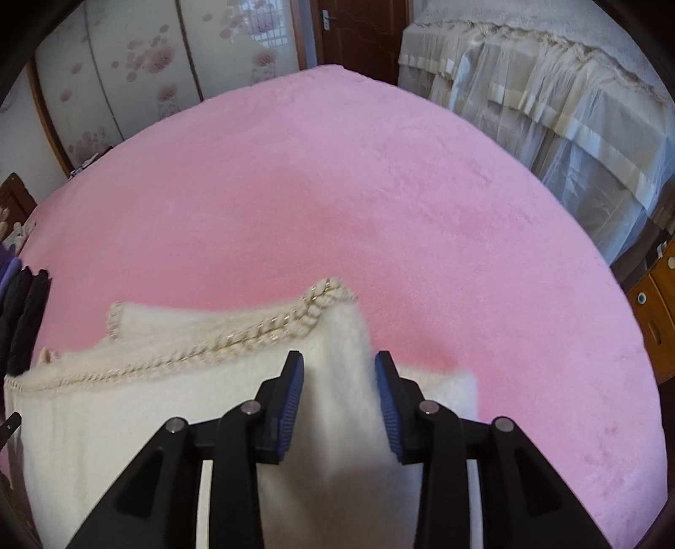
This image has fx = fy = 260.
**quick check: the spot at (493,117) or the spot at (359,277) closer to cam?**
the spot at (359,277)

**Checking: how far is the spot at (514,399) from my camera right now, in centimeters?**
12.7 cm

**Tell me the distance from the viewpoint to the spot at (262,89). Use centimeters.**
68.7 cm

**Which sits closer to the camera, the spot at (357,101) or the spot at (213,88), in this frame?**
the spot at (357,101)

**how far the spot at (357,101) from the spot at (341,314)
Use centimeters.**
51.0 cm

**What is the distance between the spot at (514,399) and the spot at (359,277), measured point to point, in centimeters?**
14.1 cm

